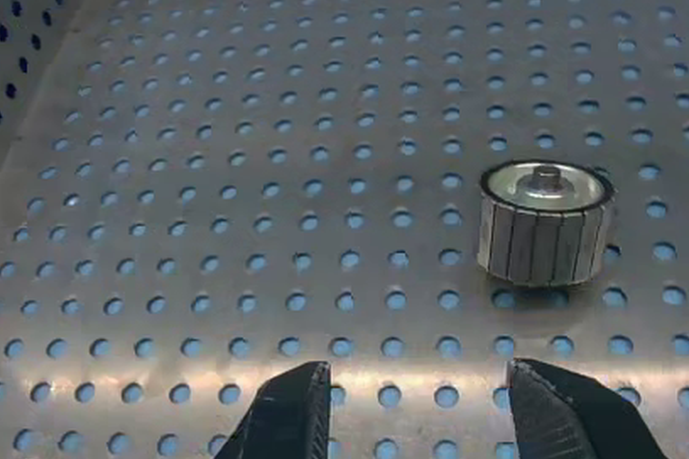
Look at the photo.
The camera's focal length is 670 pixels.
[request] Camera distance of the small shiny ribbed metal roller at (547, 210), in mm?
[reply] Approximately 183mm
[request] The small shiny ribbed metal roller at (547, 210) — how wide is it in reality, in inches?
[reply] Approximately 1.4in
